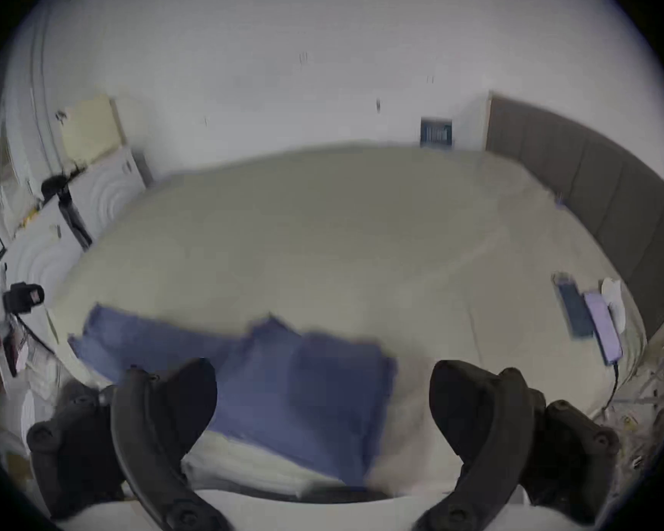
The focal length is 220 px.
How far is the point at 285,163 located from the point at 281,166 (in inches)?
1.20

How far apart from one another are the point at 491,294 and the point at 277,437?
1.195 ft

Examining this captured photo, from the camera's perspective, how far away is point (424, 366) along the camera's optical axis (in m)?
0.24

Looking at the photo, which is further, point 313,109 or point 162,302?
point 313,109

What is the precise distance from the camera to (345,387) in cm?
22.5

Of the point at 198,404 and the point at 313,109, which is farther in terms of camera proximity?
the point at 313,109

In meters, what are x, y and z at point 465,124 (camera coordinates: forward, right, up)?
(0.841, 0.709, 0.732)

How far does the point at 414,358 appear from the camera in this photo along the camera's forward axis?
0.25m

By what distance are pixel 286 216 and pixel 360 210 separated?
172 millimetres

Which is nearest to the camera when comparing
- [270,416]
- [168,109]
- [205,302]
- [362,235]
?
[270,416]

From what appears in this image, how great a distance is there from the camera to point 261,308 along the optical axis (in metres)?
0.32

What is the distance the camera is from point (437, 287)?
1.041ft

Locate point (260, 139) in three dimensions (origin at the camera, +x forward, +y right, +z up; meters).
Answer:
(1.014, -0.390, 0.687)

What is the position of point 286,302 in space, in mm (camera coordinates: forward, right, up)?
(329, -70, -58)

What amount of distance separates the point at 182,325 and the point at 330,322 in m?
0.26

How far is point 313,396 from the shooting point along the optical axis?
0.22 meters

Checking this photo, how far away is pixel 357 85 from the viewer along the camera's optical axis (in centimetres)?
79.6

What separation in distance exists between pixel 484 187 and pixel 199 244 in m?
0.78

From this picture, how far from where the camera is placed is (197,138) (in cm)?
99.5

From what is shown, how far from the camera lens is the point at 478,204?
1.469 feet

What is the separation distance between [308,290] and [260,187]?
1.515ft

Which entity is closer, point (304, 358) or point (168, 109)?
point (304, 358)

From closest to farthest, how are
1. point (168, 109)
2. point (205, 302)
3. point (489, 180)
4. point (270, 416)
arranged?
point (270, 416) → point (205, 302) → point (489, 180) → point (168, 109)
